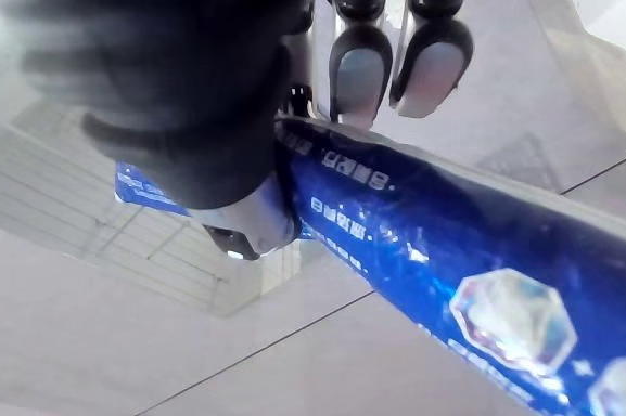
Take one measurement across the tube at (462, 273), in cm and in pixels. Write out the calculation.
Real span ≈ 4.2 cm
Opposite edges: (440, 341), (496, 176)
Span in the image = sqrt((496 - 440)^2 + (341 - 176)^2) = 174 px
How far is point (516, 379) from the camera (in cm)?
6.6
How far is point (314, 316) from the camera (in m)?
0.586
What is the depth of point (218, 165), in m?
0.072
